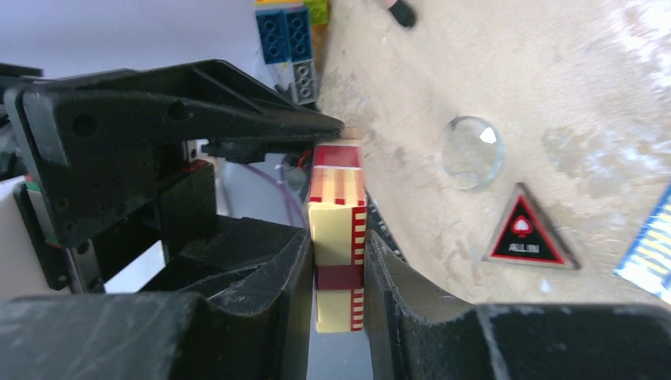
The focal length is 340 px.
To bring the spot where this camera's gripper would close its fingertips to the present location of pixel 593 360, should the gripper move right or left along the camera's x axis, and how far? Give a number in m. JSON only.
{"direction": "right", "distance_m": 0.025}

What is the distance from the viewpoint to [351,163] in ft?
0.485

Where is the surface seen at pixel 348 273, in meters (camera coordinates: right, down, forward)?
(0.003, 0.030, 0.131)

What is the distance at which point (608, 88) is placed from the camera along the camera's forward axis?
211 millimetres

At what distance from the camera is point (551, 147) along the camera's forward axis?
0.242 metres

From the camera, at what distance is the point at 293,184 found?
0.582 m

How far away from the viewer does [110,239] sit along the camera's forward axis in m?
0.166

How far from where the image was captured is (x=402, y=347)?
6.2cm

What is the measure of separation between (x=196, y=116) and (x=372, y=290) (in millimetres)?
96

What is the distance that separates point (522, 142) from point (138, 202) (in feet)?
0.838

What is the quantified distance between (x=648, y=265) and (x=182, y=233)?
256mm

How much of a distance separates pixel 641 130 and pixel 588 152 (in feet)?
0.096

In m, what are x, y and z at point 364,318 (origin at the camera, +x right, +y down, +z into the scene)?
(0.009, 0.051, 0.140)

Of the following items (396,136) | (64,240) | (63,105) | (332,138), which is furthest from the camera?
(396,136)

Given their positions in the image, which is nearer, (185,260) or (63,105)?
(63,105)

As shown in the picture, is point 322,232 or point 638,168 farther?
point 638,168

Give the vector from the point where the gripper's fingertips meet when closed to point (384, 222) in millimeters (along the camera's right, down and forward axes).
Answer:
(50, 6, 247)

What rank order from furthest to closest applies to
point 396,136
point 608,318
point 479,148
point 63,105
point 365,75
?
point 365,75
point 396,136
point 479,148
point 63,105
point 608,318

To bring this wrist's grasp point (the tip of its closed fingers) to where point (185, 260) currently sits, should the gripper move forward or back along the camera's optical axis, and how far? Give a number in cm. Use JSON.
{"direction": "forward", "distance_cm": 3.8}

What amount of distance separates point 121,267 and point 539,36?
30.7 cm

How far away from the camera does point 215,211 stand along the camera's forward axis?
8.81 inches

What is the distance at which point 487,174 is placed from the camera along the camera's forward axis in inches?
11.08

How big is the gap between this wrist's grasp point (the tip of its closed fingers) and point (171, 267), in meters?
0.096

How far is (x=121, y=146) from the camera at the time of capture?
123mm

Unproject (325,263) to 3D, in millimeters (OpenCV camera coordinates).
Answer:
(-6, 26, 129)
